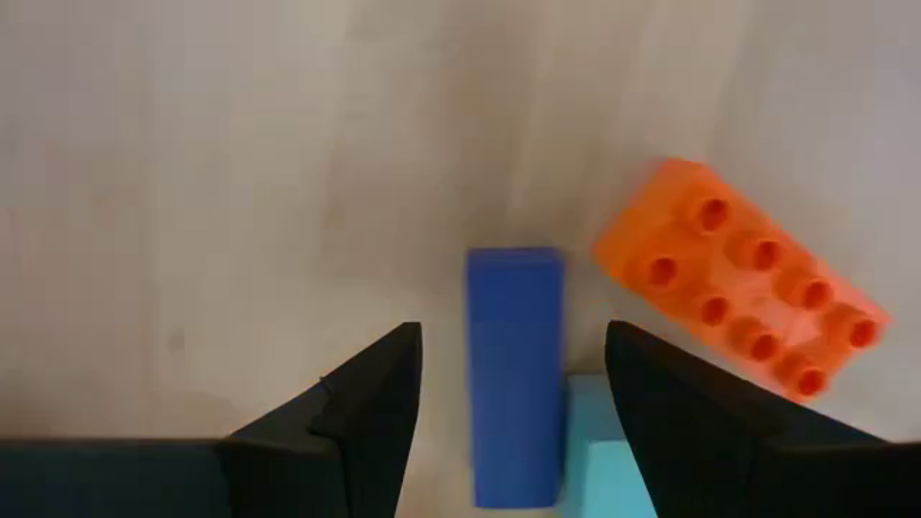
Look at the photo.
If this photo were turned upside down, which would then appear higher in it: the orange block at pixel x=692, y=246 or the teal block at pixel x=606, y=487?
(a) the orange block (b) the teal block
b
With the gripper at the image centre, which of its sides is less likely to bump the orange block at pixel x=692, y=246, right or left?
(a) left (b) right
a
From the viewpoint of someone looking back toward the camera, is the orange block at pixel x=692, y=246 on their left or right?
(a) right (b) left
b
